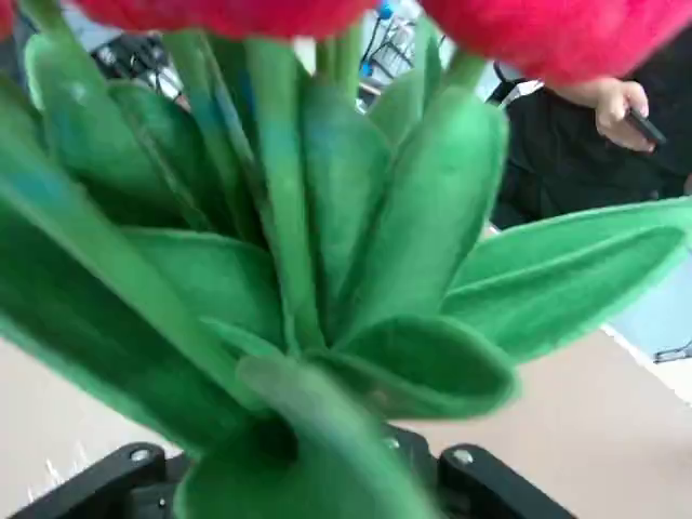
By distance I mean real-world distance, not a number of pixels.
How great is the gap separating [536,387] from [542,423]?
0.187 ft

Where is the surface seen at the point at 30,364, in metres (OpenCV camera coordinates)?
(-0.400, 0.127, 0.520)

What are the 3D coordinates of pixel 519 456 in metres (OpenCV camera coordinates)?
(0.272, 0.308, 0.662)

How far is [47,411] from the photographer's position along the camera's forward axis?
1.682ft

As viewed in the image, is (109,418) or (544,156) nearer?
(109,418)

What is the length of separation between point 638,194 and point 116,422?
3.699 feet

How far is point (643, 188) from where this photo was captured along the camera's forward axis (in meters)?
0.95

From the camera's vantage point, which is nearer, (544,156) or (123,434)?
(123,434)

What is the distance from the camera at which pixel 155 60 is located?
640 mm

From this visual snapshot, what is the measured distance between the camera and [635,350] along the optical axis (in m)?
0.78

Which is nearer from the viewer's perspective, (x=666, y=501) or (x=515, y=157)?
(x=666, y=501)

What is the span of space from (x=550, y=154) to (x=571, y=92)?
165 mm

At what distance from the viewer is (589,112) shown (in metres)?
0.91

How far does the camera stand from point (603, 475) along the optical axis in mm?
693

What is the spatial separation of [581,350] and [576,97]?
52.2cm

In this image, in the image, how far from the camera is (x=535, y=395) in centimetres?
69.8

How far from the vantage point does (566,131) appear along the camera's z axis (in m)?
0.96

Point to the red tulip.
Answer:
(291, 271)
